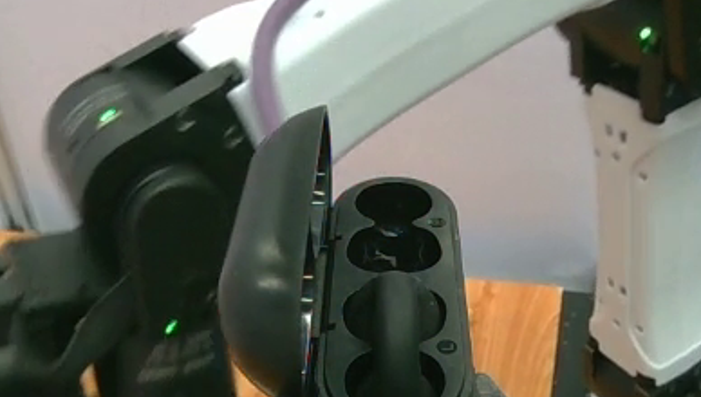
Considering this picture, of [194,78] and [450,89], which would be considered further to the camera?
[450,89]

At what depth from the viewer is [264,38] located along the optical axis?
273mm

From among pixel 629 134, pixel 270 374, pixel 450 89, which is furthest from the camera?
pixel 450 89

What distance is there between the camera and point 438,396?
0.11 metres

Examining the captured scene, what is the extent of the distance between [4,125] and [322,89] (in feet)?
2.69

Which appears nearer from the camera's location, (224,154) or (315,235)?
(315,235)

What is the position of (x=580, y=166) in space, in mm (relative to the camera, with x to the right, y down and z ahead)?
(240, -32, 807)

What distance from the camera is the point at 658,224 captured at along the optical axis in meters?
0.41

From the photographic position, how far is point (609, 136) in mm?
400

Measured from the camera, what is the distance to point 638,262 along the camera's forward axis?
427 mm

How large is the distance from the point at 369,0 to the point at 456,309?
6.90 inches

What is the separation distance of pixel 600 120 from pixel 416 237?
11.29 inches

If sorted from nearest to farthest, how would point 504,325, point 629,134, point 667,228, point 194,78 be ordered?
1. point 194,78
2. point 629,134
3. point 667,228
4. point 504,325

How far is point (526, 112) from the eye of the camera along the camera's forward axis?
2.619 feet

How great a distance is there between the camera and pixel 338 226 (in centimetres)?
14.1

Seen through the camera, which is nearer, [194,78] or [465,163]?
[194,78]

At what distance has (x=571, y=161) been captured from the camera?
0.81m

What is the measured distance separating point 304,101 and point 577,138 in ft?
1.89

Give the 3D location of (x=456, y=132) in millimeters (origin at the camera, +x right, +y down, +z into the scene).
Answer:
(112, -68, 830)

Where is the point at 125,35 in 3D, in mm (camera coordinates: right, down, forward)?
(-240, -173, 887)

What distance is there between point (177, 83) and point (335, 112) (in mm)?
55

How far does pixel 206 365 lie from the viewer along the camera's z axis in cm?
29.6

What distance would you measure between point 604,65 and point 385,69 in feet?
0.48
